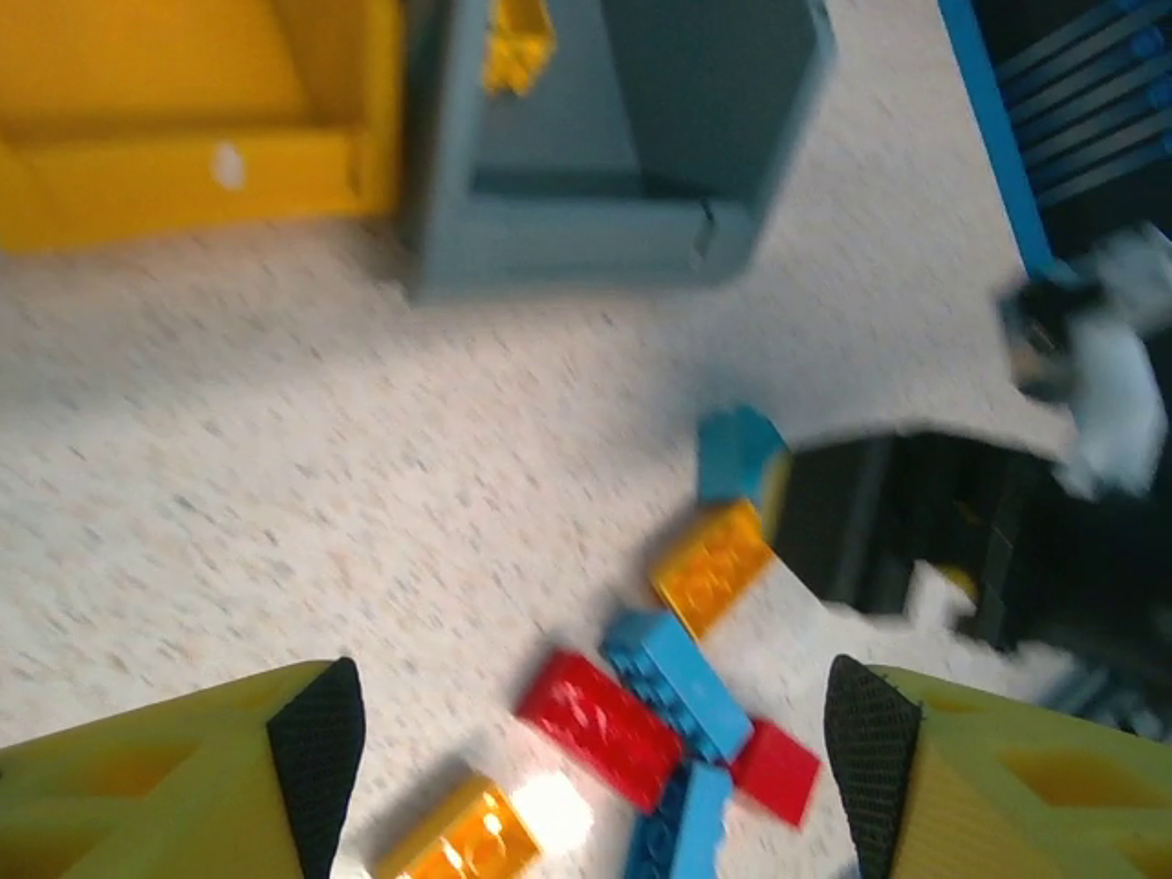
Operator: Hey, in this wrist-cam shot, is the blue brick near (652, 654) down or up from the dark grey bin near (636, 169)?
Robot: Down
Operator: At a 0.012 m opening, is the blue brick near (652, 654) too wide for the gripper fingers?
Robot: Yes
